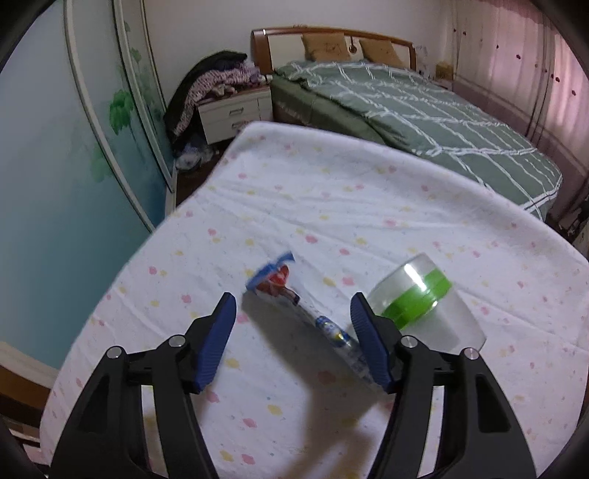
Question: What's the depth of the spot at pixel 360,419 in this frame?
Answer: around 104 mm

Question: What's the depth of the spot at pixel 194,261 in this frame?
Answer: around 186 mm

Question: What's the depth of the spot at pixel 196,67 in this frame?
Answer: around 1285 mm

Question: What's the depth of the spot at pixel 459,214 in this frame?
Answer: around 196 mm

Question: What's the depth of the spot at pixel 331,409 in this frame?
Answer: around 110 mm

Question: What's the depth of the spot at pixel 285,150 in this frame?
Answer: around 271 mm

